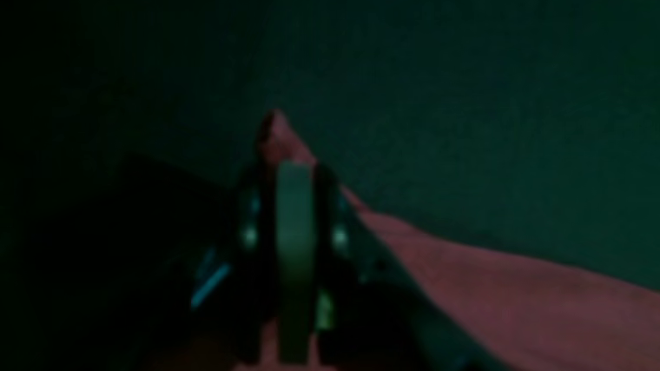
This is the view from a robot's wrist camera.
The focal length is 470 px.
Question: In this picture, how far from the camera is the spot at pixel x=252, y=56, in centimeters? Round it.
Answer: Roughly 18 centimeters.

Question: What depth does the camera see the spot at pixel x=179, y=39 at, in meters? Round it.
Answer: Roughly 0.16 meters.

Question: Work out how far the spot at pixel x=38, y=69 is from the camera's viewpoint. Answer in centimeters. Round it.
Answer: Roughly 14 centimeters.

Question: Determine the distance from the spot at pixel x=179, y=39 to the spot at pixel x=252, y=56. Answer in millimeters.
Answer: Roughly 27 millimeters.

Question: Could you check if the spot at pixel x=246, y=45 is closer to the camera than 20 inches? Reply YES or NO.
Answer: YES.

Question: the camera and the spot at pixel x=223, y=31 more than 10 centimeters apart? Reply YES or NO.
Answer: YES.

